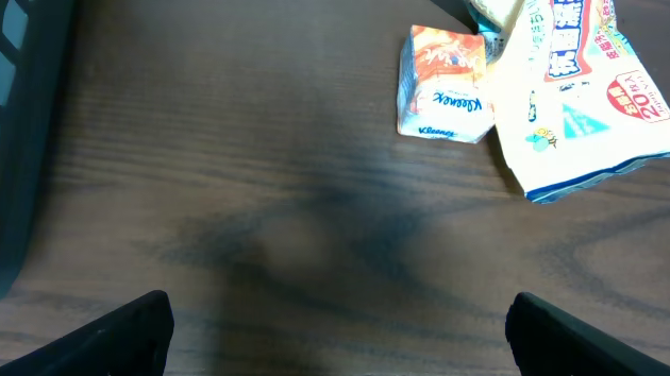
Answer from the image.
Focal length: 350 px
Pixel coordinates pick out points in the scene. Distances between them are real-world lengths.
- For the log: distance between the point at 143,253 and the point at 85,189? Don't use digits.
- fifty-four millimetres
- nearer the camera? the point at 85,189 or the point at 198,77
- the point at 85,189
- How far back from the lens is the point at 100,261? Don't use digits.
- one hundred eighty-two millimetres
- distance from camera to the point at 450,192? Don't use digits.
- two hundred ten millimetres
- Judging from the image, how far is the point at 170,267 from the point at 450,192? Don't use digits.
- one hundred sixty-five millimetres
